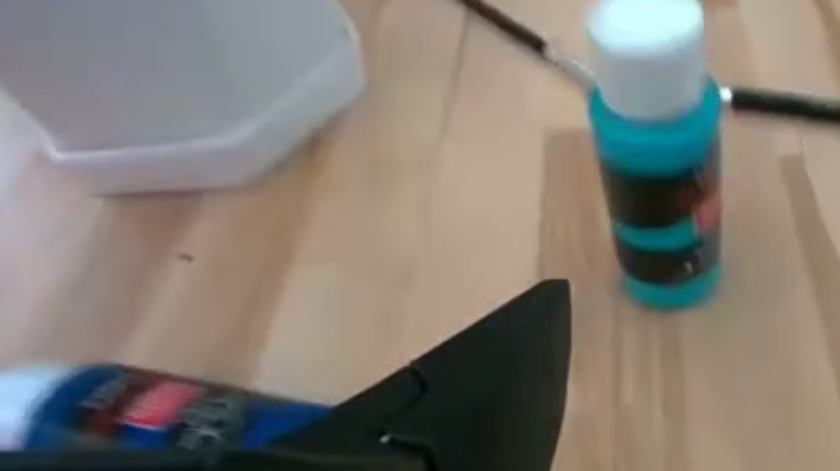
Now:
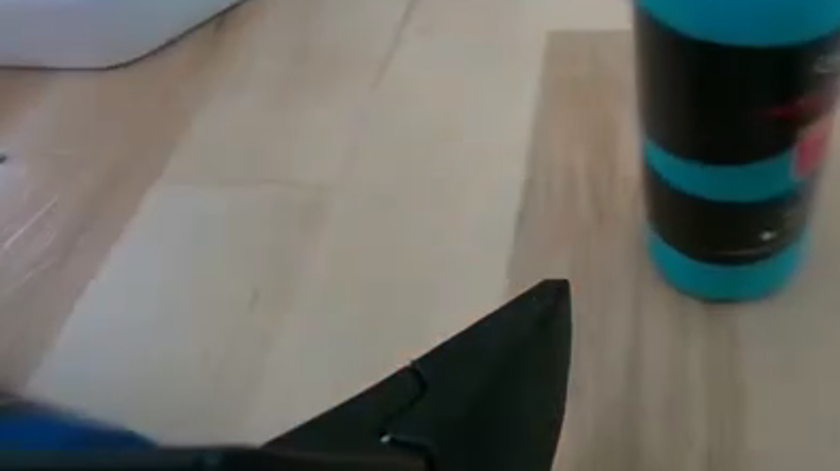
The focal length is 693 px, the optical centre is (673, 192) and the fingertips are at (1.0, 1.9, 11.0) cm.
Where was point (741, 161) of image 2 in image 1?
[666, 225]
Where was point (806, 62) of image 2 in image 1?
[691, 180]
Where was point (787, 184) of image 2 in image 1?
[694, 237]
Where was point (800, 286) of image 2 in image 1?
[719, 297]
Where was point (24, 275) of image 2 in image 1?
[220, 338]
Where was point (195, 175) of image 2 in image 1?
[319, 257]
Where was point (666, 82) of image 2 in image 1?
[618, 192]
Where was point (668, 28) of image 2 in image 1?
[613, 167]
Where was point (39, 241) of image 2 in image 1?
[224, 314]
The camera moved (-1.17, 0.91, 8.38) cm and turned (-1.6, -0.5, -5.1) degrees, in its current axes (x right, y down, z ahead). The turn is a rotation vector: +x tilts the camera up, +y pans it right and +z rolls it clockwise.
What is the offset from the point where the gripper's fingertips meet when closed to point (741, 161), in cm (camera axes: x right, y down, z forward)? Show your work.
Match in image 1: (666, 225)
Lens distortion: small
Without the rotation = (666, 225) rotated by (1.6, 0.5, 5.1) degrees = (670, 205)
Shift in x = 670 - 741 = -71 px
Pixels from centre = 670 - 673 = -3 px
Depth = (focal length · move right - pixels from centre · move ahead) / shift = (693 · (-1.17) - (-3) · 8.38) / (-71) = (-810.81 - (-25.14)) / (-71) = -785.67 / (-71) = 11.1 cm
Right of the camera = (x - centre x) · depth / focal length = (741 - 673) · 11.1 / 693 = 1.1 cm
Down from the camera = (y - centre y) · depth / focal length = (161 - 192) · 11.1 / 693 = -0.5 cm
Offset = (right, down, depth) - fingertips = (1.1, -0.5, 11.1) - (1.0, 1.9, 11.0) = (0.1, -2.4, 0.1) cm
Would closing now pinch that exact spot? no
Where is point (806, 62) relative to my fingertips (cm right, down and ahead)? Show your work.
Match in image 1: (691, 180)
Lens distortion: small
Without the rotation = (691, 180) rotated by (1.6, 0.5, 5.1) degrees = (699, 163)
Shift in x = 699 - 806 = -107 px
Pixels from centre = 699 - 673 = 26 px
Depth = (focal length · move right - pixels from centre · move ahead) / shift = (693 · (-1.17) - 26 · 8.38) / (-107) = (-810.81 - 217.88) / (-107) = -1028.69 / (-107) = 9.6 cm
Right of the camera = (x - centre x) · depth / focal length = (806 - 673) · 9.6 / 693 = 1.8 cm
Down from the camera = (y - centre y) · depth / focal length = (62 - 192) · 9.6 / 693 = -1.8 cm
Offset = (right, down, depth) - fingertips = (1.8, -1.8, 9.6) - (1.0, 1.9, 11.0) = (0.8, -3.7, -1.4) cm
Would closing now pinch that exact spot? no
